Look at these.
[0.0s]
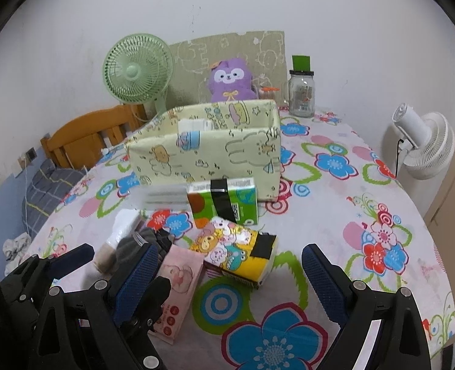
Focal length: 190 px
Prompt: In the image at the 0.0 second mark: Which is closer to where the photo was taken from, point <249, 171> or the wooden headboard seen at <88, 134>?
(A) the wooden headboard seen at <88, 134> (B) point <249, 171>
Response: (B)

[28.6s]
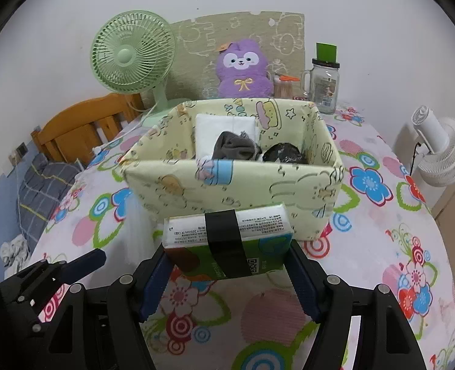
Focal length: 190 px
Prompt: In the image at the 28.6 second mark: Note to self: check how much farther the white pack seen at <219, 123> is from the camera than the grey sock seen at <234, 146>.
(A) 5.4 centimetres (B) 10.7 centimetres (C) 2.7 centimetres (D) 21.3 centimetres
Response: (A)

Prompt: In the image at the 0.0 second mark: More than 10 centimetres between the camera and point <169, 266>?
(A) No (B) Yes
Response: (B)

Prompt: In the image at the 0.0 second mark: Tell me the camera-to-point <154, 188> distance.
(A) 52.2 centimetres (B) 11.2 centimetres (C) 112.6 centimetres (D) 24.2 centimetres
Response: (D)

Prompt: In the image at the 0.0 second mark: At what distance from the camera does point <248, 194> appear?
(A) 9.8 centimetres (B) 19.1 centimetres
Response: (B)

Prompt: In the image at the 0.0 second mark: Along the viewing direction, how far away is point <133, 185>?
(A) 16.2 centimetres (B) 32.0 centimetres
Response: (B)

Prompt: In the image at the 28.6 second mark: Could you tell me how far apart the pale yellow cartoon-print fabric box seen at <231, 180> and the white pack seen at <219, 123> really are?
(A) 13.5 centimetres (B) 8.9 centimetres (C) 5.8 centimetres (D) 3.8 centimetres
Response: (A)

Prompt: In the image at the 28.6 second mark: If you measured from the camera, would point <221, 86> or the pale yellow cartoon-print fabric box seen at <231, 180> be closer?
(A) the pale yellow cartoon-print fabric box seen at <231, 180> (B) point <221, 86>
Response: (A)

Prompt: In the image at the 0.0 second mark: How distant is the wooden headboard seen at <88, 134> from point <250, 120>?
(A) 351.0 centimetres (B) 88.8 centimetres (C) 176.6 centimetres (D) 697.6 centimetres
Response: (B)

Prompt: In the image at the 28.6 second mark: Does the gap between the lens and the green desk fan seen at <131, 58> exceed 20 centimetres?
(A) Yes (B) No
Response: (A)

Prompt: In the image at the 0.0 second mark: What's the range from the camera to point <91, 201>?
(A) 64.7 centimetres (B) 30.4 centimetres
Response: (B)

